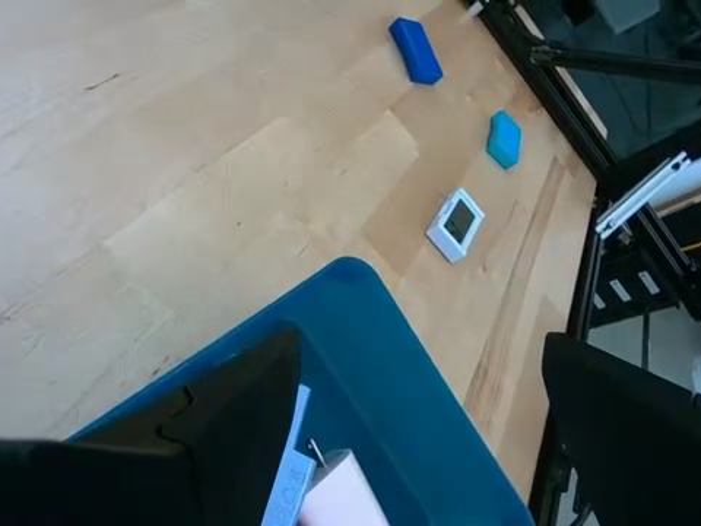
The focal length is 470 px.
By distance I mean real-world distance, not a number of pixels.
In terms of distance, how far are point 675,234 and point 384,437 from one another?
3.574 meters

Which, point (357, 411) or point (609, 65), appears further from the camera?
point (609, 65)

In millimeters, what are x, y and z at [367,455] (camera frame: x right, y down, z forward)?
(10, 113, 275)

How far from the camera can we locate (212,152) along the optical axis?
288 millimetres

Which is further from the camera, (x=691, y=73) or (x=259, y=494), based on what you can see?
(x=691, y=73)

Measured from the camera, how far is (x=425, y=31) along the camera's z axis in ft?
1.675

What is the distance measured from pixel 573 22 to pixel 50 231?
968 millimetres

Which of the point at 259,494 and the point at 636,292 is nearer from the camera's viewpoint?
the point at 259,494

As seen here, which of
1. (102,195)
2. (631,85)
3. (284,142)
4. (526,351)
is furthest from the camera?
(631,85)

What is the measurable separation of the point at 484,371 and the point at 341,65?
0.910 ft

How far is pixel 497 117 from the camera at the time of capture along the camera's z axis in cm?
52.1

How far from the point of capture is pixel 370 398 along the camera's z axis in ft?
0.898

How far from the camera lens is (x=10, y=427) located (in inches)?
7.38

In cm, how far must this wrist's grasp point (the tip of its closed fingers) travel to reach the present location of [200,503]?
6.0

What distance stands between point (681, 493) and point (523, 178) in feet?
1.670

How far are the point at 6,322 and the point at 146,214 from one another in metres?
0.079

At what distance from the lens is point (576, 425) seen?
88 mm

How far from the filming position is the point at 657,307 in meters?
0.731

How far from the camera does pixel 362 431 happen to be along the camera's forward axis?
27.9 centimetres

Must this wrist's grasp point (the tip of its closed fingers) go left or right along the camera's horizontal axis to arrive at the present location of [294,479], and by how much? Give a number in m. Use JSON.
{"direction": "left", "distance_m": 0.036}

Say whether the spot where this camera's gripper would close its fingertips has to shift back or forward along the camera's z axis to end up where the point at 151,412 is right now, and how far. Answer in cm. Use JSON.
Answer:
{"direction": "back", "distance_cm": 4.1}

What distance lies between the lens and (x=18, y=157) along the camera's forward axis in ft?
0.732

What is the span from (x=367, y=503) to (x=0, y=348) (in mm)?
174

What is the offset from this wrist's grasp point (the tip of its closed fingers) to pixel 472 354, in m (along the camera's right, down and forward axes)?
(0.081, 0.052, 0.261)

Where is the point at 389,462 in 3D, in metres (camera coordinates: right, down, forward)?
(0.024, 0.120, 0.282)

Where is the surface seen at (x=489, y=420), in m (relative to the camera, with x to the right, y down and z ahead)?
(0.108, 0.121, 0.355)

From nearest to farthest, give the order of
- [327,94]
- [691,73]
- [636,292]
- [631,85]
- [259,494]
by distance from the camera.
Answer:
[259,494] < [327,94] < [691,73] < [631,85] < [636,292]
